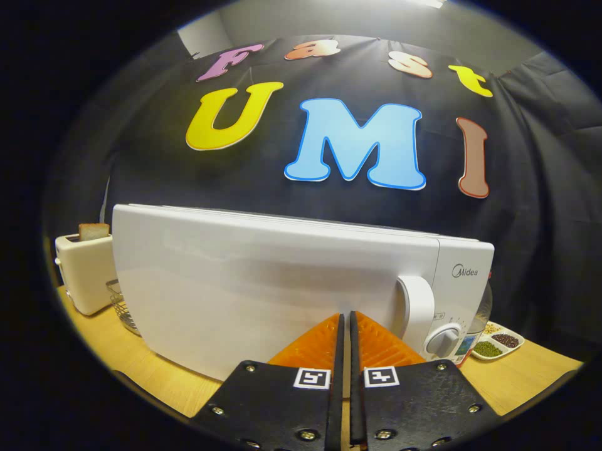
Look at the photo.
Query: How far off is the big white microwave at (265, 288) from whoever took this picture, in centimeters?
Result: 13.9 cm
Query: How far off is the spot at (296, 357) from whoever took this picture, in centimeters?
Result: 8.2 cm
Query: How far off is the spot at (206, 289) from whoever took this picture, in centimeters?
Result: 14.5 cm
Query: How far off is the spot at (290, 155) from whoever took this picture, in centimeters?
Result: 48.6 cm
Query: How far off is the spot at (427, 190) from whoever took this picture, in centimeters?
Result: 43.5 cm
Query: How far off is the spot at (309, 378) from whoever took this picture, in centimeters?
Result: 5.9 cm
